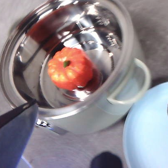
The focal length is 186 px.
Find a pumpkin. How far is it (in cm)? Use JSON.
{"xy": [70, 68], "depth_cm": 31.6}
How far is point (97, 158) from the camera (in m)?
0.339
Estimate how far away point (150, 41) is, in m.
0.407
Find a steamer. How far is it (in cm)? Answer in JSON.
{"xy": [92, 102], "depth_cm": 23.9}
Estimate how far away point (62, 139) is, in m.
0.376
